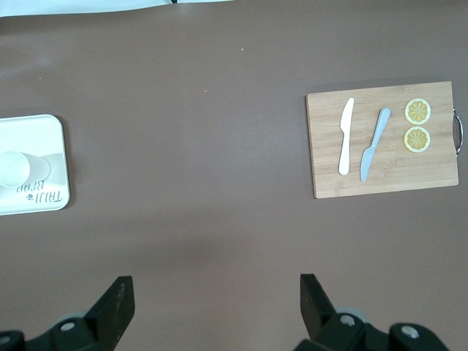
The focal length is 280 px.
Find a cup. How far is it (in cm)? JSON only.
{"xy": [22, 168], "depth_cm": 59.8}
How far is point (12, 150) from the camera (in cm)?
64.9
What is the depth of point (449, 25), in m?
0.64
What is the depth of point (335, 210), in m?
0.65
